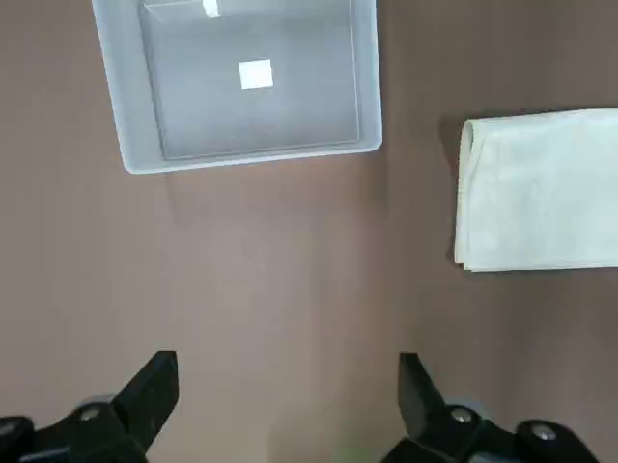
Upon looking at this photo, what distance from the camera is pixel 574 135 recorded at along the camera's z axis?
1.742 feet

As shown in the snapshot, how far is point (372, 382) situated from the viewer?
631 millimetres

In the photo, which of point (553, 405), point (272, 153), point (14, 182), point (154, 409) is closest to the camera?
point (154, 409)

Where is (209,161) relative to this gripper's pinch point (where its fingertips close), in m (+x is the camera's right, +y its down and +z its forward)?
(-0.127, -0.151, 0.343)

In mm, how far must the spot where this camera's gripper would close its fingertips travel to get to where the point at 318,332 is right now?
470

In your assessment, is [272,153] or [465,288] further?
[465,288]

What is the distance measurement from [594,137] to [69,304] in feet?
2.77

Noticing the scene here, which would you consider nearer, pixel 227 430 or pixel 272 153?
pixel 272 153

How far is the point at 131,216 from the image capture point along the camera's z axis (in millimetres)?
579

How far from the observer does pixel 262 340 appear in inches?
24.32

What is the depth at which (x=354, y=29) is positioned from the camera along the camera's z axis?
20.44 inches

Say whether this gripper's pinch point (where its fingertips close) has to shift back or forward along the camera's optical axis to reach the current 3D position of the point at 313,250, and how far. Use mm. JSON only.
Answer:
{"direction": "forward", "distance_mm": 431}

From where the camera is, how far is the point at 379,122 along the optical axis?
0.47 m

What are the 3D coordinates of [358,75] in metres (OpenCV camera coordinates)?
(0.068, -0.229, 0.530)

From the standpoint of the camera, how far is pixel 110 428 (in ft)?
0.30

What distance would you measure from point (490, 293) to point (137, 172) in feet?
1.81

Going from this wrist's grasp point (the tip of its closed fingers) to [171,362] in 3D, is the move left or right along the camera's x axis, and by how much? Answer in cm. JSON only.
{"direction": "left", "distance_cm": 4.3}

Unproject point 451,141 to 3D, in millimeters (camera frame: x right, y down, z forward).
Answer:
(209, -142, 554)

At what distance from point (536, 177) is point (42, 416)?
2.960 feet

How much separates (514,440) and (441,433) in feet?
0.07

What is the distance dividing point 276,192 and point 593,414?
656 mm

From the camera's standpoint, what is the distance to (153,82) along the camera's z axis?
543 mm

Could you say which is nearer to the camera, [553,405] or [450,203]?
[450,203]

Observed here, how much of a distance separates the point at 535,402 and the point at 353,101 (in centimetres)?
58.6

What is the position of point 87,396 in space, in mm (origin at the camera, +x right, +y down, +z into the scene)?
(-386, 277, 641)

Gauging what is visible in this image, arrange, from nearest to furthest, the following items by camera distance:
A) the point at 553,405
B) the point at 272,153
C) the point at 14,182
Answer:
the point at 272,153 → the point at 14,182 → the point at 553,405

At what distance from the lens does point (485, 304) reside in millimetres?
602
